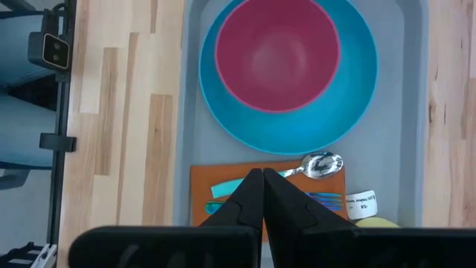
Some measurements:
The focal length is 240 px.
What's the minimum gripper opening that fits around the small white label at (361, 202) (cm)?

4.5 cm.

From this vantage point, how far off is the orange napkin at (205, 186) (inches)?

14.7 in.

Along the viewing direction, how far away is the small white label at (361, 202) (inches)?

14.0 in.

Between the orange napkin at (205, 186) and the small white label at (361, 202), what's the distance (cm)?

23.2 cm.

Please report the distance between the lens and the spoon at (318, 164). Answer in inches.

13.8 in.

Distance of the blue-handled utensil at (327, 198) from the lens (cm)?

35.3 cm.

